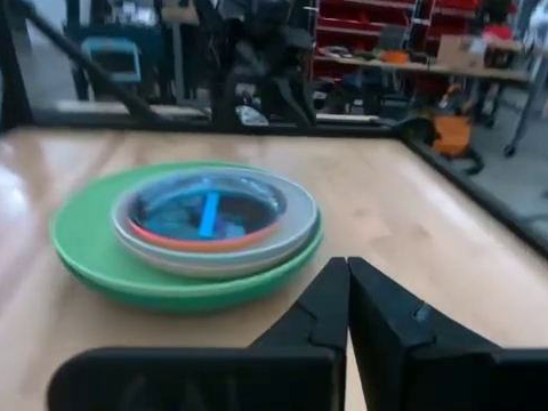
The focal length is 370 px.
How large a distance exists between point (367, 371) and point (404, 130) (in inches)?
25.83

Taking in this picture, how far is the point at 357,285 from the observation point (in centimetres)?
8.4

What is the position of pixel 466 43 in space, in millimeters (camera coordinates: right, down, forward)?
(1439, -1211, 2627)

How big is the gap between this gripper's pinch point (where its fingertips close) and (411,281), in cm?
23.8

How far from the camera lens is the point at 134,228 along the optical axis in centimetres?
30.8

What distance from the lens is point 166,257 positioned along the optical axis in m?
0.277

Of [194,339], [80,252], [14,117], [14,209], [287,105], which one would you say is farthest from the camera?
[14,117]

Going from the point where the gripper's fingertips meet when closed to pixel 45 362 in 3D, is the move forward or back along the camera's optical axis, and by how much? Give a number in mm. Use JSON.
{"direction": "forward", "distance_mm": 133}

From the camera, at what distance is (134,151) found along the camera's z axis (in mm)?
538

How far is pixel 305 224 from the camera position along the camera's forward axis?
1.003 ft

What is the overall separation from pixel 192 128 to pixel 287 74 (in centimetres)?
19.4

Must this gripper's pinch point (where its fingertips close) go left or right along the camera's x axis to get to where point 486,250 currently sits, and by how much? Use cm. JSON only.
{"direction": "right", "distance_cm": 19.8}

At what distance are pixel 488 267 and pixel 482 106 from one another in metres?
3.645

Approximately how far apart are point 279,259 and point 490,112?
4.058 m

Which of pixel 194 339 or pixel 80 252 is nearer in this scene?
pixel 194 339

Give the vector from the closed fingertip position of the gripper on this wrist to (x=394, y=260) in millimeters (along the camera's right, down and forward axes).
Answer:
(94, 34, 234)

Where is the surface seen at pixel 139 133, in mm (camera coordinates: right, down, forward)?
(-210, -115, 606)

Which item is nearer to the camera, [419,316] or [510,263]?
[419,316]

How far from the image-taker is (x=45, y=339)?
0.255 metres

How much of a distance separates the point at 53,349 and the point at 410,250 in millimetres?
300

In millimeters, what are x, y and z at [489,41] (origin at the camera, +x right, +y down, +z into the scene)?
(1603, -1223, 2598)

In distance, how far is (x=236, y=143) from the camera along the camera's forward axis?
587 millimetres

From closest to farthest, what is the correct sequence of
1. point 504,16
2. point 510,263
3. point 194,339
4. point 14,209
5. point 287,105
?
point 194,339
point 510,263
point 14,209
point 287,105
point 504,16

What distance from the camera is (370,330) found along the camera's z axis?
7.6 centimetres

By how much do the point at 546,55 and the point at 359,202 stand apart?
3544 mm

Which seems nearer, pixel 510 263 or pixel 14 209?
pixel 510 263

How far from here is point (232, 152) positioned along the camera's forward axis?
1.808ft
